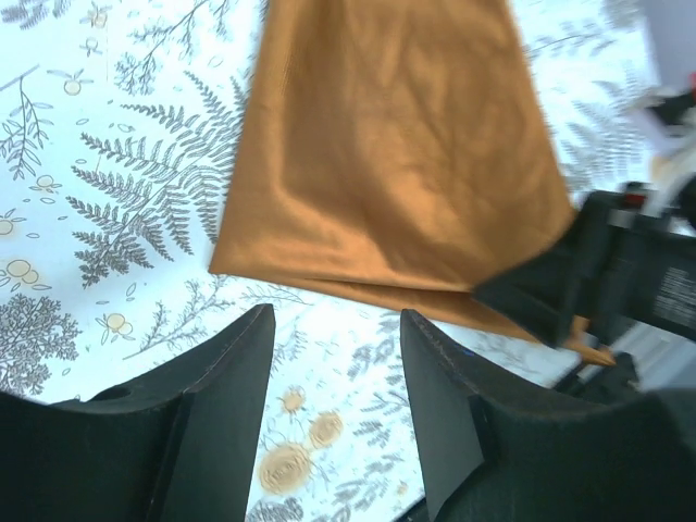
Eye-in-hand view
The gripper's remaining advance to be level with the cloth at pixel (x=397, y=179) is seventeen centimetres.
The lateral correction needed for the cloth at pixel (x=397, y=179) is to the right.
